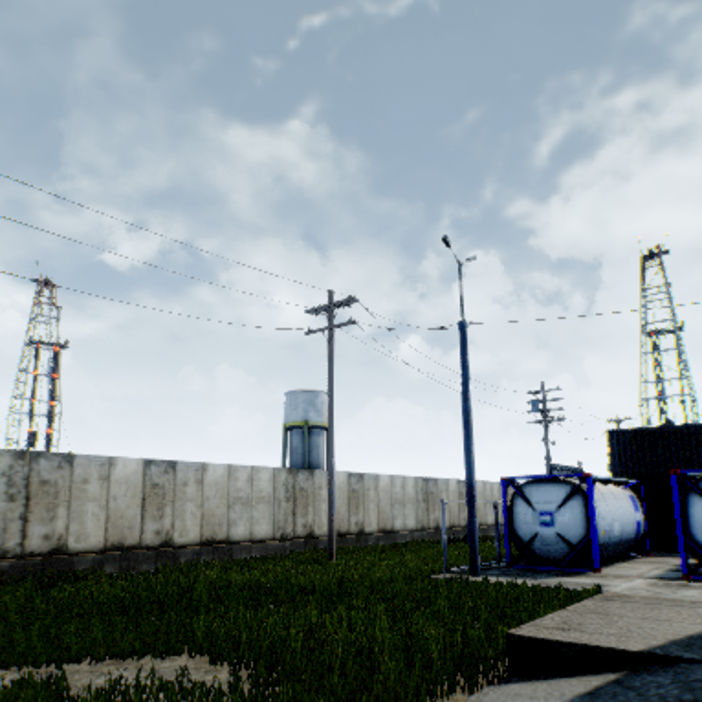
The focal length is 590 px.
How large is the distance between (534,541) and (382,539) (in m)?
11.1

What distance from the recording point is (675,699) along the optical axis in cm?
470

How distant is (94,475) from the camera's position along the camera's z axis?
57.7 feet

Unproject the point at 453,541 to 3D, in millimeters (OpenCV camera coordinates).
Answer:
(5364, 10176, 30410)

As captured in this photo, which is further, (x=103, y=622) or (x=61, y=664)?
(x=103, y=622)

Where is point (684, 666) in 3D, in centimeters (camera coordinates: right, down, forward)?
(336, 321, 581)

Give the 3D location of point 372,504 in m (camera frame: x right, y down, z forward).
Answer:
(1.05, 7.77, 28.66)

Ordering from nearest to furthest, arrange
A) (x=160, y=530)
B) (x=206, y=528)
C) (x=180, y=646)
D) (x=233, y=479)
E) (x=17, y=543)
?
1. (x=180, y=646)
2. (x=17, y=543)
3. (x=160, y=530)
4. (x=206, y=528)
5. (x=233, y=479)

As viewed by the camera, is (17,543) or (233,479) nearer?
(17,543)

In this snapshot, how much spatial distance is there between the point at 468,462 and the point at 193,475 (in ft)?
31.7

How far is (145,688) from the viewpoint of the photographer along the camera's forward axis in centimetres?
665

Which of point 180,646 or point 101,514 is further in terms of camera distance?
point 101,514

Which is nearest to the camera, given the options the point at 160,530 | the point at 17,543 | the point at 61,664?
the point at 61,664

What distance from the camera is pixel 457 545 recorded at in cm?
2714

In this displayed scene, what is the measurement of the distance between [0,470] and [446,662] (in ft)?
44.4

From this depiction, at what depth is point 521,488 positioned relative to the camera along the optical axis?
65.0ft

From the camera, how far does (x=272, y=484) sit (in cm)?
2347

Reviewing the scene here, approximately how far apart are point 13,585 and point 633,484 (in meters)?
21.6

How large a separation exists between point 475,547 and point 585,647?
1079 centimetres

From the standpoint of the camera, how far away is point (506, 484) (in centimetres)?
2000

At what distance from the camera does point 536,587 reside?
13670 mm

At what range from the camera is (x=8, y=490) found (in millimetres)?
15555

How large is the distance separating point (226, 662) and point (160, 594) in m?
5.77
